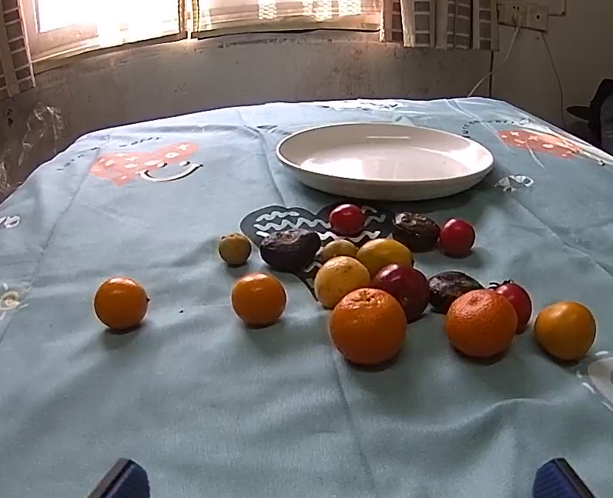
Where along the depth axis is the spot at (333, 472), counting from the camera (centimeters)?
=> 20.6
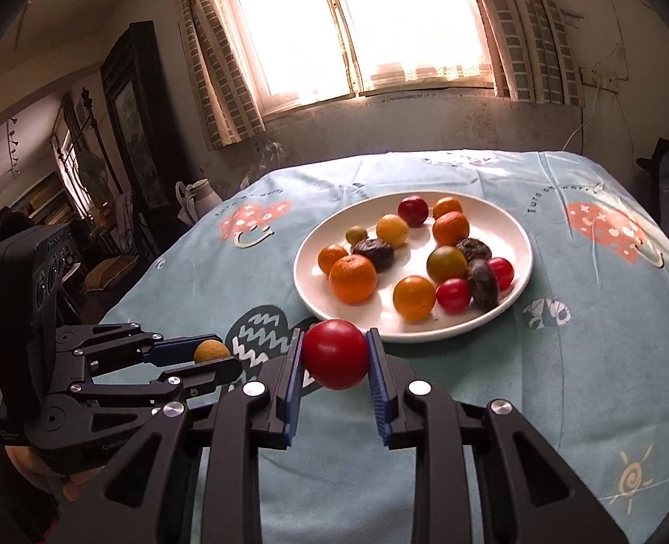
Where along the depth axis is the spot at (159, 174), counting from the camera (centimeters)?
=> 132.1
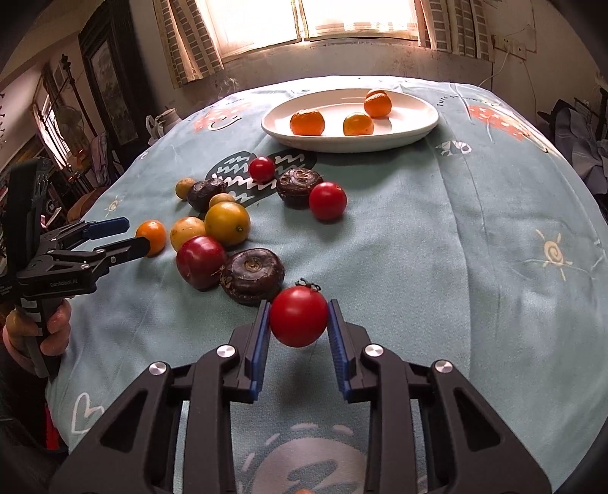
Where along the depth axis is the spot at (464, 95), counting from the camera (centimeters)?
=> 33.0
